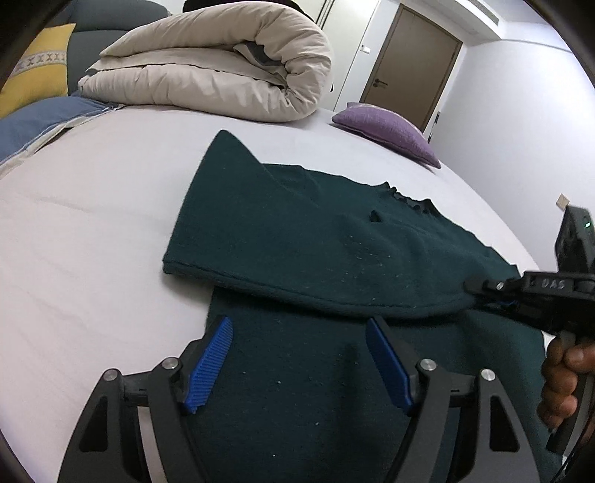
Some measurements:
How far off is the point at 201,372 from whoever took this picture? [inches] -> 2.8in
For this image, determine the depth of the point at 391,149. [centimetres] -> 72.5cm
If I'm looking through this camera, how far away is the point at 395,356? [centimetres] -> 7.8cm
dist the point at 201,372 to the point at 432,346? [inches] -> 6.5in
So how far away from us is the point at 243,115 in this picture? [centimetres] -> 47.0cm
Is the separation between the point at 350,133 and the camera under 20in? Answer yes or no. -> no
